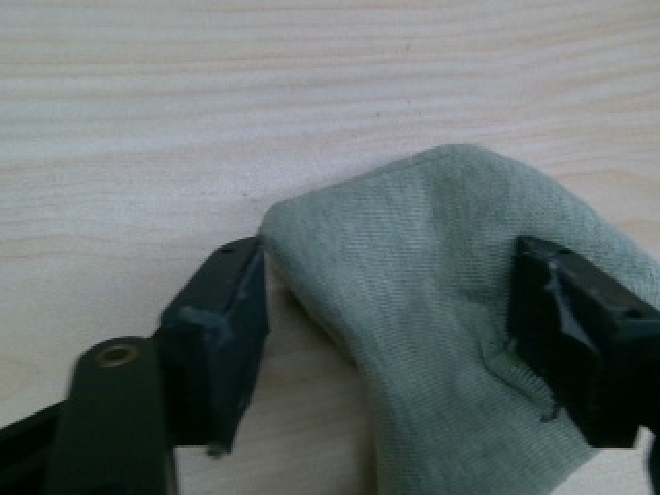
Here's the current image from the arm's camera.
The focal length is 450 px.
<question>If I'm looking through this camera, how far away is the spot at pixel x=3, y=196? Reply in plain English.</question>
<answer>The camera is 118 mm from the spot at pixel x=3, y=196.</answer>
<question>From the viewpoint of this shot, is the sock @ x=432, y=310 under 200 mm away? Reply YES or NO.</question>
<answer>YES</answer>
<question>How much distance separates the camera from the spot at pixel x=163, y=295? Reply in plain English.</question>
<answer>Around 117 mm.</answer>
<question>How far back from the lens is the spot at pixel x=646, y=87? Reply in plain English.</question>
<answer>152 mm.</answer>
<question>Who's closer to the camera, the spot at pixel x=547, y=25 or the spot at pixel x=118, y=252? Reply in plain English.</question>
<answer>It's the spot at pixel x=118, y=252.</answer>
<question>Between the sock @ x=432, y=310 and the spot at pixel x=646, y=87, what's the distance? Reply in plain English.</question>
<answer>It's about 130 mm.</answer>
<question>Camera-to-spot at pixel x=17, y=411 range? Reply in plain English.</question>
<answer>Close to 108 mm.</answer>
